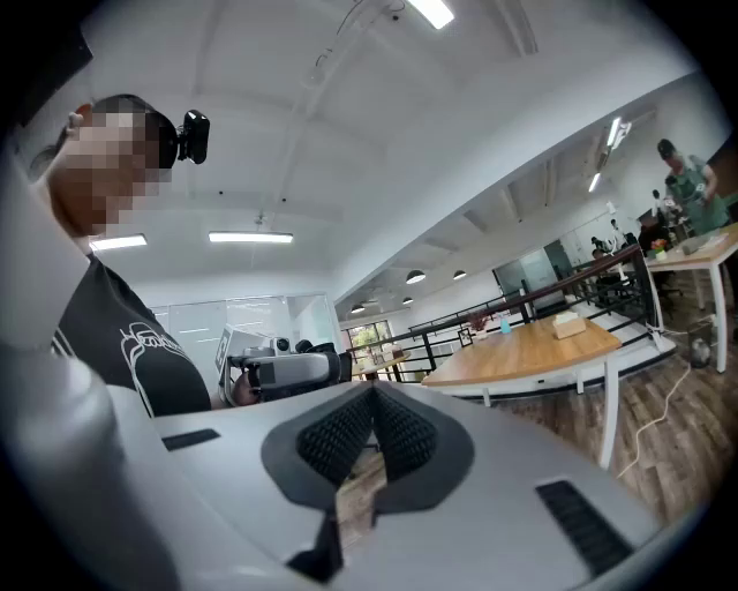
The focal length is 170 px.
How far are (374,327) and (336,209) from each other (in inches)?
226.52

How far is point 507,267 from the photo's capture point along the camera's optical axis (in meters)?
7.57

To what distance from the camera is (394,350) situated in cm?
253.9

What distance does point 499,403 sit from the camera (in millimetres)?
1649

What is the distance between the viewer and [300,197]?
3359mm

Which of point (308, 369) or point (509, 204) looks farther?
point (509, 204)

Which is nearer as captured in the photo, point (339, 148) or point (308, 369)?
point (308, 369)

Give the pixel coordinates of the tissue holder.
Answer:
(569, 326)

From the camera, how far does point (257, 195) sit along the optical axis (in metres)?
2.96

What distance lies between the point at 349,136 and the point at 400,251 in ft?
7.52

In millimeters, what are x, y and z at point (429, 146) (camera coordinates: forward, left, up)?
(2347, -994, 2529)

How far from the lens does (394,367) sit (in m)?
2.64

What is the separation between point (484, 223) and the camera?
6.11m

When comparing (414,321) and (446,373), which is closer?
(446,373)

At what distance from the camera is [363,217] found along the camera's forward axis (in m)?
3.80

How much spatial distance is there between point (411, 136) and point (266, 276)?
14.488ft

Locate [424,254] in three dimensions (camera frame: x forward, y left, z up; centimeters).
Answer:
(724.5, -232.9, 173.9)

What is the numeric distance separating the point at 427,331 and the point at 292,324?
316.0 cm
